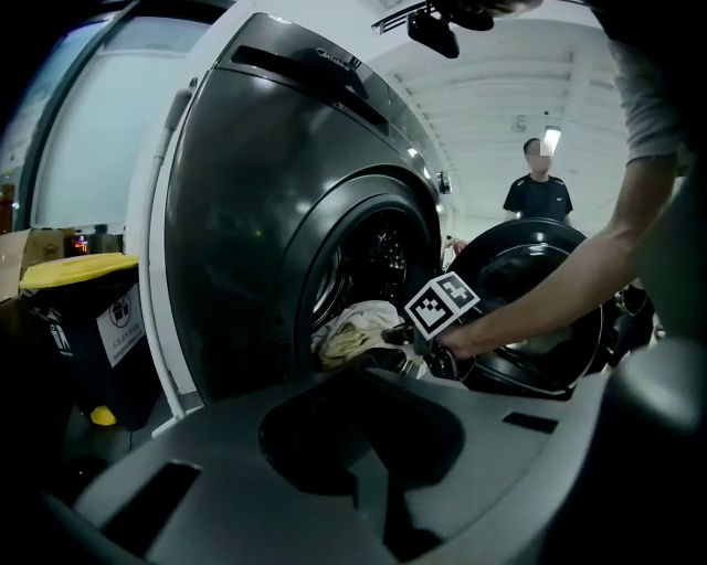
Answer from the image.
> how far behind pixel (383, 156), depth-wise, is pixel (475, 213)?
4839 mm
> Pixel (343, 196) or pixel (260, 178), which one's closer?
Pixel (260, 178)
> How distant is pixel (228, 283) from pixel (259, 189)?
70 mm
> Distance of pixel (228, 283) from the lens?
102 mm
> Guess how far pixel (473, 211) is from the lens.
4931 mm
